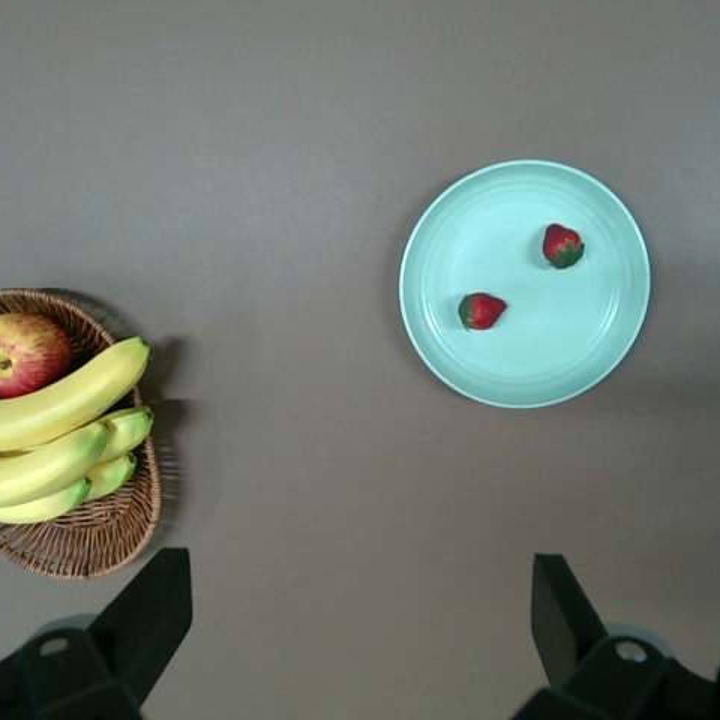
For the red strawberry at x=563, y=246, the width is 0.029 metres.
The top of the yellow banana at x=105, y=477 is 0.061 metres above the work surface.
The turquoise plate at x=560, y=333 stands 0.020 metres high.
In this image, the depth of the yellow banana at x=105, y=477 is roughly 0.503 metres.
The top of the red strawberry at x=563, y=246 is 0.032 metres above the work surface.
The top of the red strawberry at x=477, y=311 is 0.033 metres above the work surface.
